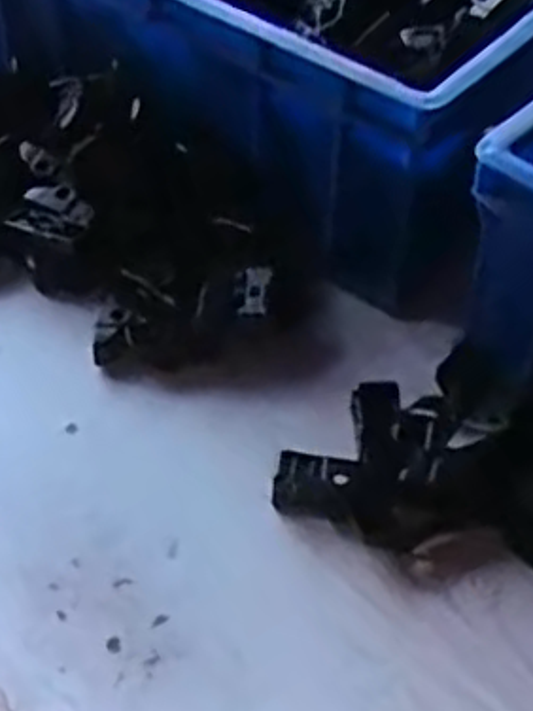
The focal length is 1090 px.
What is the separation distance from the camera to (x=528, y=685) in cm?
43.0

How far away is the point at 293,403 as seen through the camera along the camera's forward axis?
512 mm

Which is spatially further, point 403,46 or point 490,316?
point 403,46

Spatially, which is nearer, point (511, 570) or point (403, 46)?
point (511, 570)

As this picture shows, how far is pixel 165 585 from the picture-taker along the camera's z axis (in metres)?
0.455

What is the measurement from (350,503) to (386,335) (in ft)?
0.353

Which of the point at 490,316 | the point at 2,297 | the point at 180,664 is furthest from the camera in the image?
the point at 2,297

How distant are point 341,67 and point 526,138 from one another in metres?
0.086

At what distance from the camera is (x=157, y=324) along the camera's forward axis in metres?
0.526

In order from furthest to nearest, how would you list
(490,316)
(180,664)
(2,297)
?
1. (2,297)
2. (490,316)
3. (180,664)

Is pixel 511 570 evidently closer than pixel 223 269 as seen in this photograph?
Yes

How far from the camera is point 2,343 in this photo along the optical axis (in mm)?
542

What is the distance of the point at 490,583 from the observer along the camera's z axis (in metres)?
0.457

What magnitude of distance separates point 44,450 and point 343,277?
0.560 feet

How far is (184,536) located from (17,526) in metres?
0.073

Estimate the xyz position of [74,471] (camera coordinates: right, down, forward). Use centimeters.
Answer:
(-8.7, 5.3, 49.1)

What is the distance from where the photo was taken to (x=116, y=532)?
0.470m

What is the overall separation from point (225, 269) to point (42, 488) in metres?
0.140

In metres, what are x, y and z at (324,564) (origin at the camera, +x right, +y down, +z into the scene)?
(0.024, 0.088, 0.459)

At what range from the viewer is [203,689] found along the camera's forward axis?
0.423m

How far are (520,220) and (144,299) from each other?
0.595 ft

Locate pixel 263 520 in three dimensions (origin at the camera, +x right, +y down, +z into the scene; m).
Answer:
(-0.001, 0.071, 0.470)

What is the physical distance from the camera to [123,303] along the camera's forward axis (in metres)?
0.532
